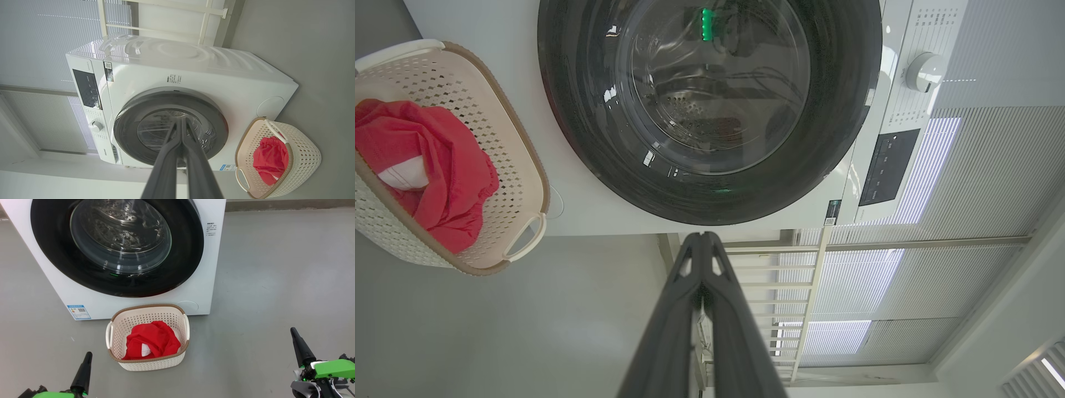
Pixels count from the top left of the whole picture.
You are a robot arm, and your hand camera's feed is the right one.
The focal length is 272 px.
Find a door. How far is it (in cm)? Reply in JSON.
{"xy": [587, 138], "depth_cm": 45.1}
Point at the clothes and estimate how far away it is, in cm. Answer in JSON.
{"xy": [437, 154], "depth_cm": 33.9}
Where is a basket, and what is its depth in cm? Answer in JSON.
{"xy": [521, 166], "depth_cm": 49.9}
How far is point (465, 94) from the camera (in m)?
0.413
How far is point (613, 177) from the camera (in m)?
0.488
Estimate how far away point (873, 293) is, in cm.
204.6
